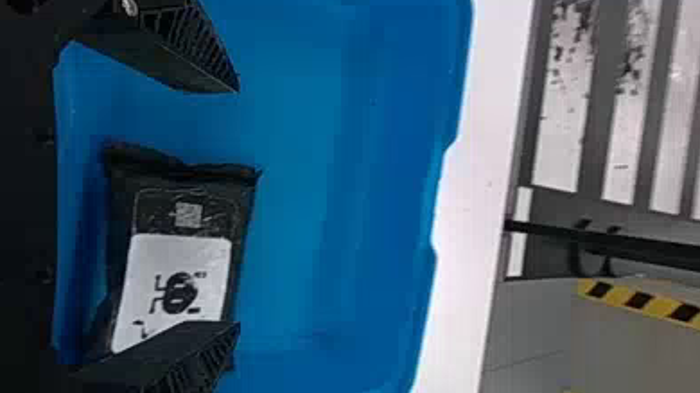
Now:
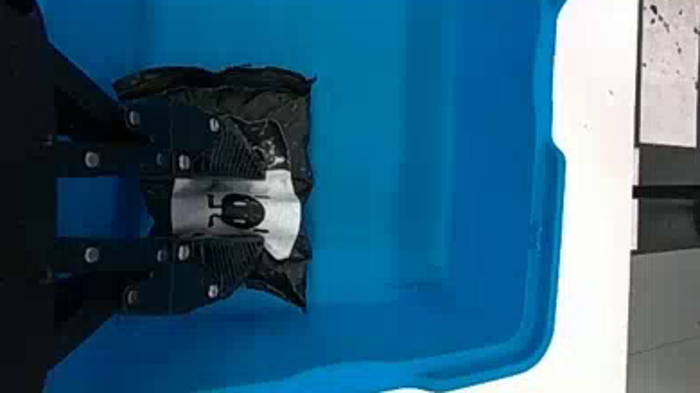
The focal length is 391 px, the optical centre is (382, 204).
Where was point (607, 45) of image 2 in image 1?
[486, 150]
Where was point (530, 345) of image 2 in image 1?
[391, 389]
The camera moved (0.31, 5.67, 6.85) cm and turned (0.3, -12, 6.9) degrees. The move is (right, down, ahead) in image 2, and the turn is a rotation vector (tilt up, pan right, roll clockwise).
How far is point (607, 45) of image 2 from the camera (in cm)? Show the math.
Match in image 1: (486, 150)
Lens distortion: small
Without the rotation = (486, 150) rotated by (-0.3, 12, -6.9) degrees = (572, 130)
Disparity in y = 130 - 45 = 85 px
Pixels from centre = 130 - 204 = -74 px
Depth = (focal length · move down - pixels from centre · move ahead) / disparity = (391 · 5.67 - (-74) · 6.85) / 85 = (2216.97 - (-506.9)) / 85 = 2723.87 / 85 = 32.0 cm
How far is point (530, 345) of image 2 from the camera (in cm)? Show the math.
Match in image 1: (391, 389)
Lens distortion: small
Without the rotation = (391, 389) rotated by (-0.3, 12, -6.9) degrees = (498, 390)
Disparity in y = 390 - 345 = 45 px
Pixels from centre = 390 - 204 = 186 px
Depth = (focal length · move down - pixels from centre · move ahead) / disparity = (391 · 5.67 - 186 · 6.85) / 45 = (2216.97 - 1274.1) / 45 = 942.87 / 45 = 21.0 cm
